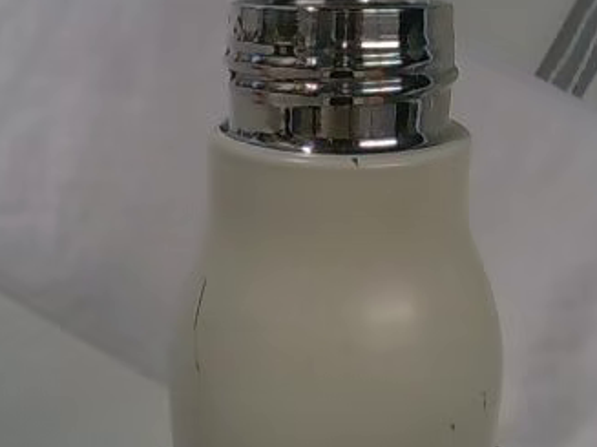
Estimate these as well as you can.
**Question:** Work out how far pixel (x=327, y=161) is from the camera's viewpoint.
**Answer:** 11.7 cm

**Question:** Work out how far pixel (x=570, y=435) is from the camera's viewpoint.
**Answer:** 53.3 cm

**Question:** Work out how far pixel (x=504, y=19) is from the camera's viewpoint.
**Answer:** 72.5 cm

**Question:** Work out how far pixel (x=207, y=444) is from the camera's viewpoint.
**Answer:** 13.6 cm

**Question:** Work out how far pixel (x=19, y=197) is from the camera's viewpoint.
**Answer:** 58.8 cm

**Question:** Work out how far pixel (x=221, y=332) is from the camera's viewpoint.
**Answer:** 13.0 cm

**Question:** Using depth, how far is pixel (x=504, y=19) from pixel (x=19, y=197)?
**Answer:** 49.3 cm

